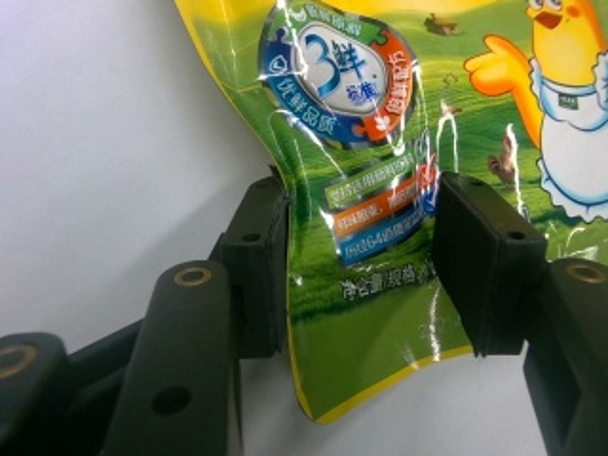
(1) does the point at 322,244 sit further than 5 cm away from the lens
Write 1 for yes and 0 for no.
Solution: 1
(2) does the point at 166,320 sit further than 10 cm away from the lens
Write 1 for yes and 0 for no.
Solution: 0
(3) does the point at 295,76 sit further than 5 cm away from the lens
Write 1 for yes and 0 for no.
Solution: 1
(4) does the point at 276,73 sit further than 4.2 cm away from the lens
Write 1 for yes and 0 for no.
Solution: 1
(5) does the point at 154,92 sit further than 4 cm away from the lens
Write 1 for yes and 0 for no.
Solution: 1
